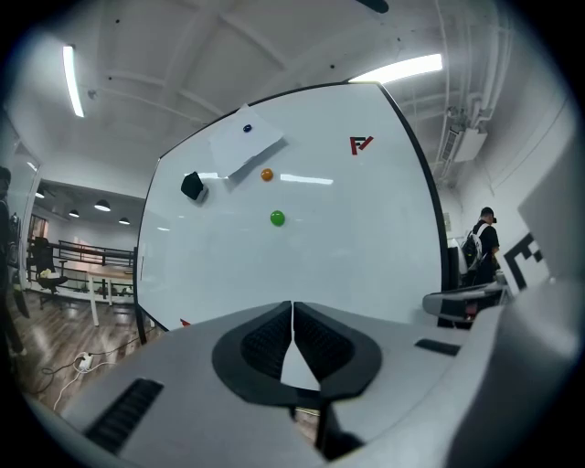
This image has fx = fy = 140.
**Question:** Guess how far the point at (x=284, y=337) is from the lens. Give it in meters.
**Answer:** About 0.092 meters.

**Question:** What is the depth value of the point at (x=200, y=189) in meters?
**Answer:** About 0.364 meters.

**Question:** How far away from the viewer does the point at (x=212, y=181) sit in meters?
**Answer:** About 0.389 meters.

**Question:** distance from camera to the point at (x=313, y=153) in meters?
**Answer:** About 0.305 meters.

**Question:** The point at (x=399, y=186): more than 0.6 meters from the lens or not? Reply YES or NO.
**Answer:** NO.

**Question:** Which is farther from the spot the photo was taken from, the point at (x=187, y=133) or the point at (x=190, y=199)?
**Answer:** The point at (x=187, y=133).

